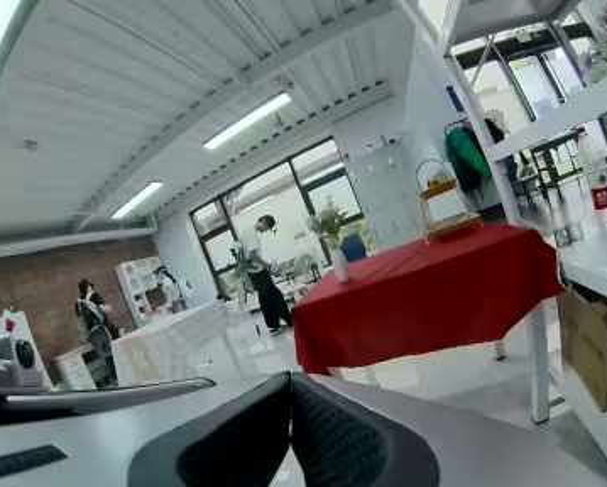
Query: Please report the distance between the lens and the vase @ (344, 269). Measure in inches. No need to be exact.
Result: around 37 inches
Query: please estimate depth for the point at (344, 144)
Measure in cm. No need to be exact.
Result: around 407 centimeters
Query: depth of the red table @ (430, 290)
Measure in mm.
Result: around 703 millimeters
